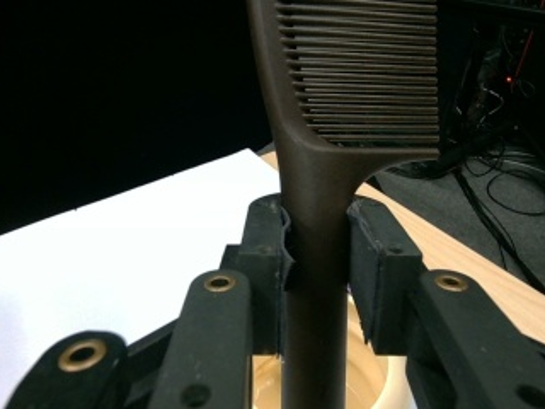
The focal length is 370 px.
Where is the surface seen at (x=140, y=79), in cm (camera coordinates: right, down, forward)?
(-29.1, -27.7, 82.4)

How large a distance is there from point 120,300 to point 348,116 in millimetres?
325

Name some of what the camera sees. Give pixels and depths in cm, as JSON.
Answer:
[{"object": "comb", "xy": [324, 171], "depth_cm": 8.2}]

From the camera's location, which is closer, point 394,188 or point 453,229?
point 453,229

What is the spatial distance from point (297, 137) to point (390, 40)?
30mm

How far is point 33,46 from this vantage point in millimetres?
684

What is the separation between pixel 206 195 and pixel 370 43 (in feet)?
1.33

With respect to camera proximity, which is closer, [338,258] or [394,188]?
[338,258]

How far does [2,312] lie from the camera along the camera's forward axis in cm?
34.2

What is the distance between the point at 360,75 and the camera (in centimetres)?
8.2

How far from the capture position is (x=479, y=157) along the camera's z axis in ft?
5.58

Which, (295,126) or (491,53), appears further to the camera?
(491,53)

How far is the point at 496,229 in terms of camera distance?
1.33 m

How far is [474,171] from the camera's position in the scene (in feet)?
5.38

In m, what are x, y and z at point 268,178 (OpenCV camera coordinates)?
(-0.005, -0.035, 0.496)

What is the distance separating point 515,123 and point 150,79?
163.9 cm

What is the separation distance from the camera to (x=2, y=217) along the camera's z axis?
780mm

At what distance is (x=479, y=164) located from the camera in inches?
66.12
